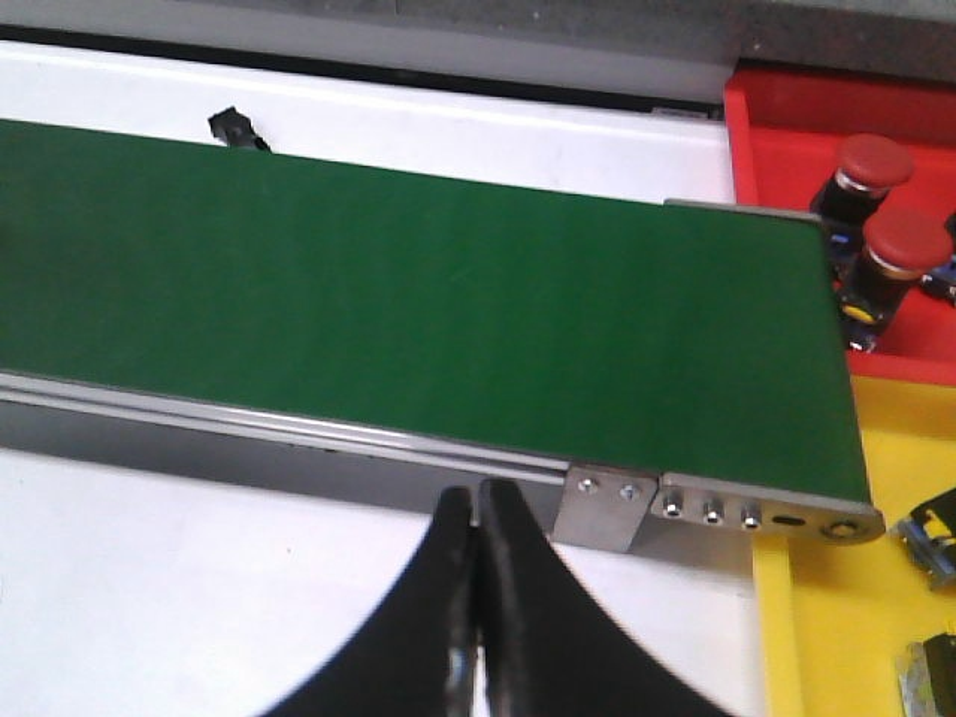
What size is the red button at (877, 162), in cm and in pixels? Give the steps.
True size: about 3.5 cm
Opposite edges: (838, 162), (911, 162)
Size in pixels = 911 - 838 = 73 px
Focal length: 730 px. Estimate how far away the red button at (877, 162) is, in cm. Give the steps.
Distance from the camera = focal length * true size / size in pixels = 730 * 3.5 / 73 = 35.0 cm
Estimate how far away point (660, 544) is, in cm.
32.7
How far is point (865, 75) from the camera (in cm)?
46.4
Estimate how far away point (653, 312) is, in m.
0.319
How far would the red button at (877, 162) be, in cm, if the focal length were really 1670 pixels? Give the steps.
Distance from the camera = focal length * true size / size in pixels = 1670 * 3.5 / 73 = 80.1 cm
